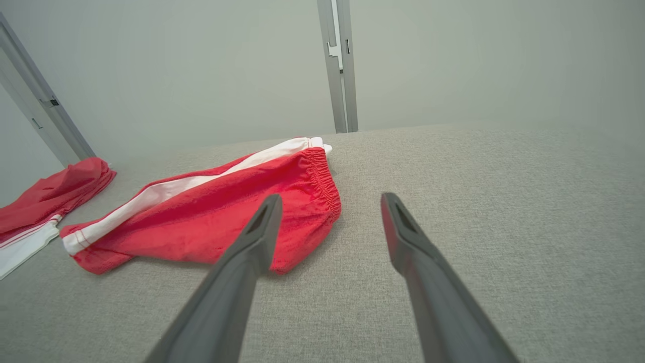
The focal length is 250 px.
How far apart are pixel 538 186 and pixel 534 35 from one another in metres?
0.571

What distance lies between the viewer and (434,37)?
2.093 feet

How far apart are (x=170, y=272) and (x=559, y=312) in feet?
1.129

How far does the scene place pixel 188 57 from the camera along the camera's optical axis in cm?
73.3

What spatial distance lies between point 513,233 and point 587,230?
0.225ft

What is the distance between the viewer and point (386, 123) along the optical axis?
785 millimetres

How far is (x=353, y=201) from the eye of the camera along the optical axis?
0.972 feet

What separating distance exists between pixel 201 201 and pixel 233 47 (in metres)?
0.605

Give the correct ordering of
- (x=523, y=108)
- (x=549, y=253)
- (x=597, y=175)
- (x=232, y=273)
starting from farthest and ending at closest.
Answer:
(x=523, y=108)
(x=597, y=175)
(x=549, y=253)
(x=232, y=273)

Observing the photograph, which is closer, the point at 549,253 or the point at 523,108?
the point at 549,253

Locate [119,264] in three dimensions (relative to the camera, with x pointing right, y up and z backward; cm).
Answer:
(-22.4, -9.3, -26.8)

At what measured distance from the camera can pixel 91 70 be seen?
784mm

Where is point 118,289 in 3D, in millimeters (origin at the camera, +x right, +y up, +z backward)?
(-212, -113, -251)

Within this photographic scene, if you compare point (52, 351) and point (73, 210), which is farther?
point (73, 210)

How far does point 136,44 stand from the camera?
0.726 m

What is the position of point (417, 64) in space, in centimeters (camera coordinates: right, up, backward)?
(26.5, 32.1, -67.8)

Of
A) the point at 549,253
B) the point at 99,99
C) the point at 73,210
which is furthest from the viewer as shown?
the point at 99,99

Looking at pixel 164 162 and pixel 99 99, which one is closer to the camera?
pixel 164 162

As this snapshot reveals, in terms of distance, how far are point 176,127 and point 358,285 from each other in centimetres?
89.4

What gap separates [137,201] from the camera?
0.912ft

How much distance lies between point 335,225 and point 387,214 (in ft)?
0.591

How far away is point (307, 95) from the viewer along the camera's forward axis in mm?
757

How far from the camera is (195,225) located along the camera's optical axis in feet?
0.879
